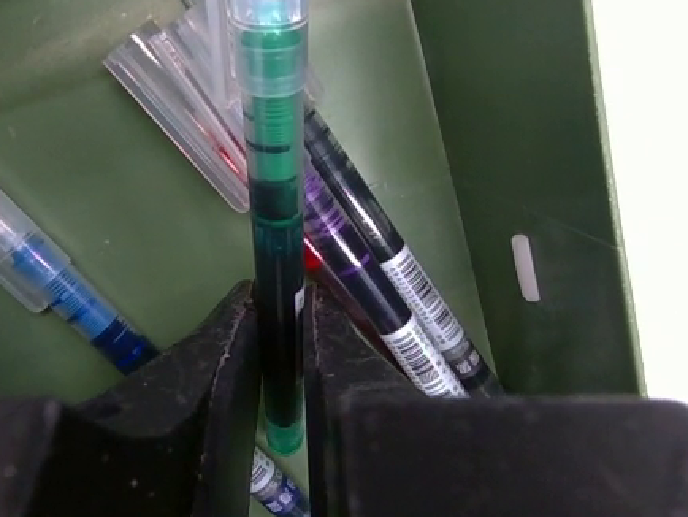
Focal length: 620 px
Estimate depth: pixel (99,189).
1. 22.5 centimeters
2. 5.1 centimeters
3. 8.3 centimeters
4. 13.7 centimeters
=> 4. 13.7 centimeters
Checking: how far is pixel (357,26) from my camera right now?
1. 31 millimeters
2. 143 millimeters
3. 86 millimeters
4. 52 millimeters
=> 2. 143 millimeters
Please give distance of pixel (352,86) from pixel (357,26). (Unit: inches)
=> 0.5 inches
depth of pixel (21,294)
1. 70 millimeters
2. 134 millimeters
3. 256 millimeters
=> 2. 134 millimeters
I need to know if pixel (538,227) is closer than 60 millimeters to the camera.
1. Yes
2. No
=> 2. No
